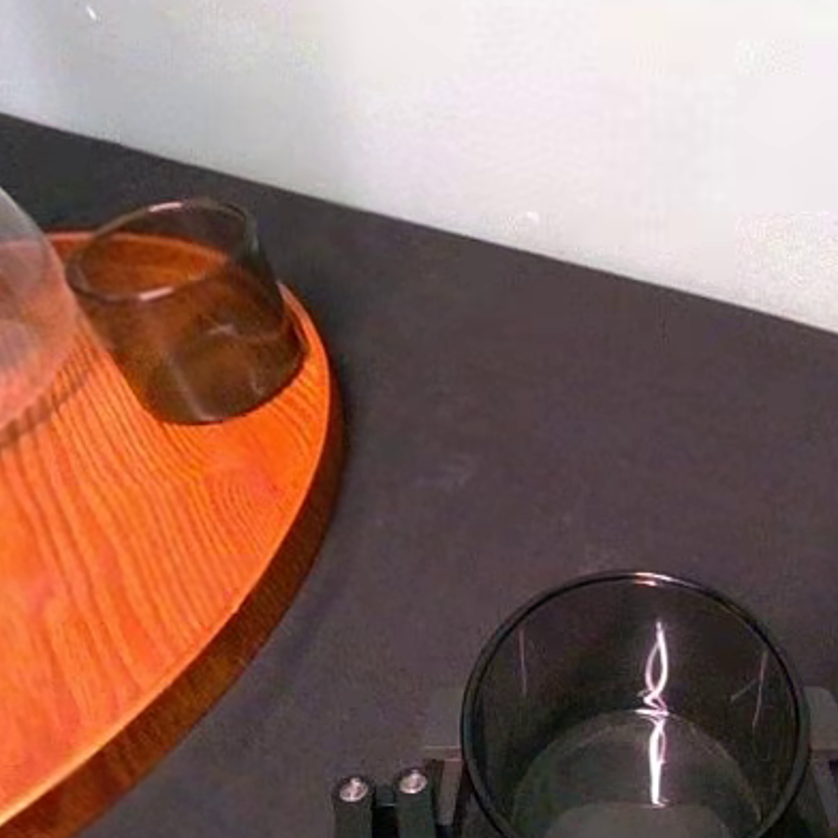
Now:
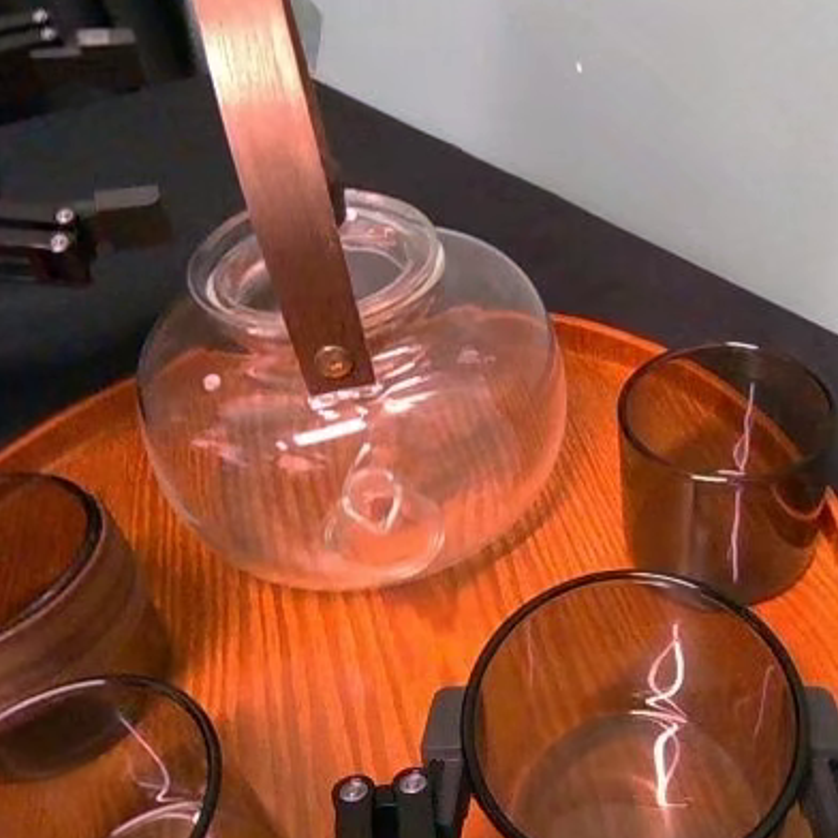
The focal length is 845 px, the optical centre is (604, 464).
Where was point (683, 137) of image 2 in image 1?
[194, 62]
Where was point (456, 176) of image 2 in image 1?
[18, 143]
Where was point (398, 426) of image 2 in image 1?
out of view
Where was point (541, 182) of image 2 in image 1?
[105, 135]
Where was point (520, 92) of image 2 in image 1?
[53, 49]
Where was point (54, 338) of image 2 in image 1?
out of view
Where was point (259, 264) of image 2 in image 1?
out of view
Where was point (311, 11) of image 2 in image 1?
out of view
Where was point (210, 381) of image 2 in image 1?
out of view
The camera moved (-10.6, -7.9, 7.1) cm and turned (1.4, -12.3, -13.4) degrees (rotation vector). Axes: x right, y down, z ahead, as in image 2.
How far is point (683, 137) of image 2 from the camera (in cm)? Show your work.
Match in image 1: (194, 62)
Lens distortion: small
Corrected for the turn = (194, 62) rotated by (-1.4, 12.3, 13.4) degrees = (493, 54)
Disparity in x = 493 - 683 = -190 px
Pixels from centre = 493 - 604 = -111 px
Depth = (focal length × move right - pixels from centre × move ahead) / disparity = (845 × (-10.6) - (-111) × 7.1) / (-190) = (-8957 - (-788.1)) / (-190) = -8168.9 / (-190) = 43.0 cm
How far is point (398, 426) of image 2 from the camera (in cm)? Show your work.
Match in image 1: out of view, so can't triangulate
Depth ≈ 24.2 cm
